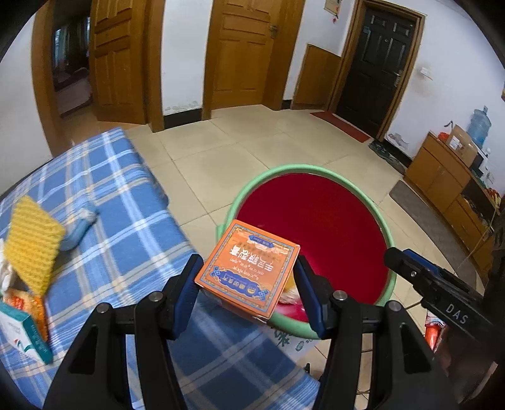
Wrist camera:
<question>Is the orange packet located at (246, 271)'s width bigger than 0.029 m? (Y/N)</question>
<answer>Y</answer>
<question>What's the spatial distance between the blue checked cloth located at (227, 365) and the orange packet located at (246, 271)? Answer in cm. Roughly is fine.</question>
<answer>approx. 9 cm</answer>
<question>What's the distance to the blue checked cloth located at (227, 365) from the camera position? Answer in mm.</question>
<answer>approx. 110 mm</answer>
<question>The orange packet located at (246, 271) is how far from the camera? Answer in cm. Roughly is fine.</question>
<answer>approx. 10 cm</answer>
